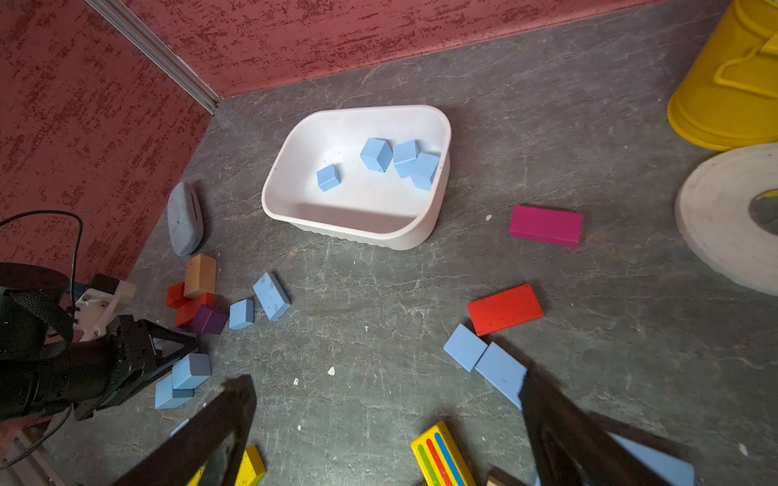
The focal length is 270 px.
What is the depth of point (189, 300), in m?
0.42
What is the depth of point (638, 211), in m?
0.26
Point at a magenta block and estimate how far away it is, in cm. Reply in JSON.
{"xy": [549, 227], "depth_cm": 26.7}
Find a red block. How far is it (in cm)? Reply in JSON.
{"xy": [511, 308], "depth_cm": 25.2}
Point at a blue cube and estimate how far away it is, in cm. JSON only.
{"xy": [377, 152], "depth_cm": 36.7}
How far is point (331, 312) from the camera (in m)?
0.34
